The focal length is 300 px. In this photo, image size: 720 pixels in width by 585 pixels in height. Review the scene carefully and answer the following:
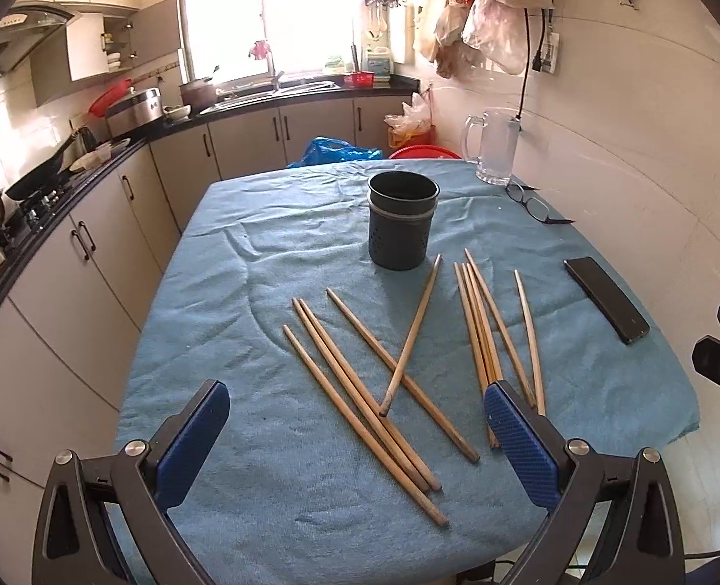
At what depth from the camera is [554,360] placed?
266 millimetres

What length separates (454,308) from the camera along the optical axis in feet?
1.06

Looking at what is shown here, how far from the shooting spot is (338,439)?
0.727ft

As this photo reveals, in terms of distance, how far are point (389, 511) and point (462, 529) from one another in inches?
2.25

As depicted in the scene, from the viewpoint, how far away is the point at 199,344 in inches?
11.35

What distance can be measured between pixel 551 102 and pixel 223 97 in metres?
1.83

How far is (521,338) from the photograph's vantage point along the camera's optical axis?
0.29 meters

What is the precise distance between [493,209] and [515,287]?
0.20 m

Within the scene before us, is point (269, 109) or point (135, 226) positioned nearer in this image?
point (135, 226)

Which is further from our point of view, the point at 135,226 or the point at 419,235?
the point at 135,226

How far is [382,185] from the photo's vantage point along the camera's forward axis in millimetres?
348

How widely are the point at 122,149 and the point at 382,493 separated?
1590mm

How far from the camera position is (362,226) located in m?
0.45

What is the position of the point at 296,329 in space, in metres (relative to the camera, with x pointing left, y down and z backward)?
(0.066, 0.039, -0.305)

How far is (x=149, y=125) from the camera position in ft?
3.57

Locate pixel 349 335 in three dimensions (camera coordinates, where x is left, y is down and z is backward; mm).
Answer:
(10, 43, -300)

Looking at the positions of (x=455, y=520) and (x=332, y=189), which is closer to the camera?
(x=455, y=520)

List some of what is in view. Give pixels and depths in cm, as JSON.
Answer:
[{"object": "holder", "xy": [402, 224], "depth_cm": 32.0}]
